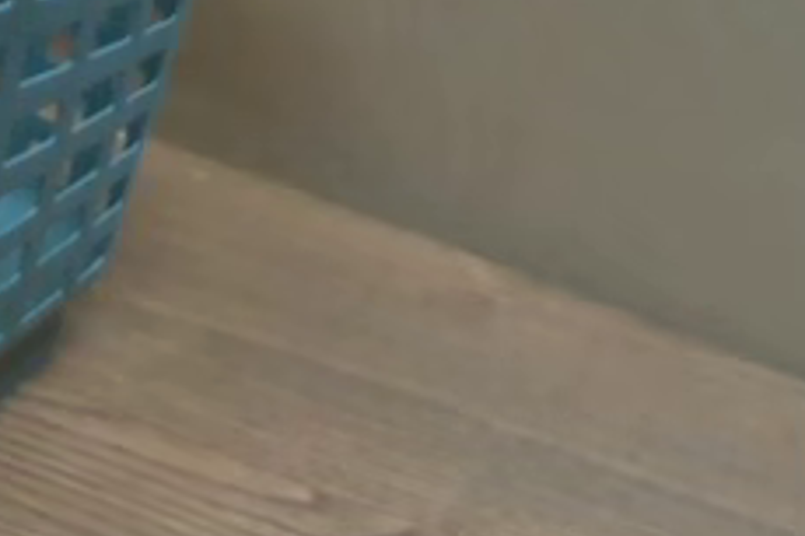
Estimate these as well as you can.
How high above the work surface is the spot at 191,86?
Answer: ~25 mm
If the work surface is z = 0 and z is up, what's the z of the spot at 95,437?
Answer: ~0 mm
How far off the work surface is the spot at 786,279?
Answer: ~45 mm
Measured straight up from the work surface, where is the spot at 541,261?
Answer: ~0 mm
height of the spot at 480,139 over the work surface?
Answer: ~57 mm
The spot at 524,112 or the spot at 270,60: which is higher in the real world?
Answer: the spot at 524,112
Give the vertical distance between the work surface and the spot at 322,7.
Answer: ~94 mm
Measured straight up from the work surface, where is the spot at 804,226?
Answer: ~75 mm
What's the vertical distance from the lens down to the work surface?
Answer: ~246 mm
